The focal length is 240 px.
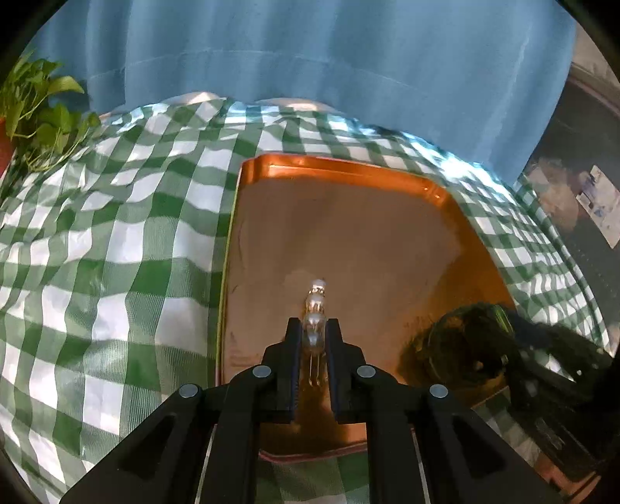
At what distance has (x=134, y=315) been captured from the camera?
0.111 metres

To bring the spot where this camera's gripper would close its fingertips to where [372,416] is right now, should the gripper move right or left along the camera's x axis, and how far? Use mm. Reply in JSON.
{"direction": "right", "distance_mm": 17}

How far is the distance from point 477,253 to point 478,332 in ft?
0.468

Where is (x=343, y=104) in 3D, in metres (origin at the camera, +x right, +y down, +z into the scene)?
(0.059, -0.280, 0.354)

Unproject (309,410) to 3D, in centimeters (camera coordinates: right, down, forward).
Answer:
(-0.1, 7.8, 10.9)

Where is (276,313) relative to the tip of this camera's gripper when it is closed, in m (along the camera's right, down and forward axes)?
(-0.021, -0.003, 0.013)

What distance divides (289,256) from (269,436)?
0.398ft

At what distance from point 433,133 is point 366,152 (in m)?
0.185

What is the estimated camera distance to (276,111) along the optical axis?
0.358m

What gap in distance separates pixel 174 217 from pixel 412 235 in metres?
0.213

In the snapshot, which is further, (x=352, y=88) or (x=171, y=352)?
(x=352, y=88)

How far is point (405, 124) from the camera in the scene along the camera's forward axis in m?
0.356

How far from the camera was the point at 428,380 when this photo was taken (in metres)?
0.133

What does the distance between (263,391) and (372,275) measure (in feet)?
0.439

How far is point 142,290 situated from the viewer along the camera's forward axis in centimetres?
12.0

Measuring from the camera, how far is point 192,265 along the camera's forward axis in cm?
13.8

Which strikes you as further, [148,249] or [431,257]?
[431,257]

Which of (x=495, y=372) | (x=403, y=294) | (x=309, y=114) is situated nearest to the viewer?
(x=495, y=372)

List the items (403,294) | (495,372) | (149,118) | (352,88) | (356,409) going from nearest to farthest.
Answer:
1. (356,409)
2. (495,372)
3. (403,294)
4. (149,118)
5. (352,88)

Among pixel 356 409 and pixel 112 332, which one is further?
pixel 112 332

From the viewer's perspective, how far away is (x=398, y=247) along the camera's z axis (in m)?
0.208

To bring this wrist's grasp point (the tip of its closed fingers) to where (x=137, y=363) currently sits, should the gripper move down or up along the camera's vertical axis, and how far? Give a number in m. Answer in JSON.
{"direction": "down", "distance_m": 0.021}

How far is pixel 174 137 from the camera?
0.803 feet

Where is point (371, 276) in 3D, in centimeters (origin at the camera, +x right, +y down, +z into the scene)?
(4.7, 1.1, 18.0)

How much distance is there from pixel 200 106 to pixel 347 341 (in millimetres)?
379

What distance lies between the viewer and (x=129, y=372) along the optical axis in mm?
93

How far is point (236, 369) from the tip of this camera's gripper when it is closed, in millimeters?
48
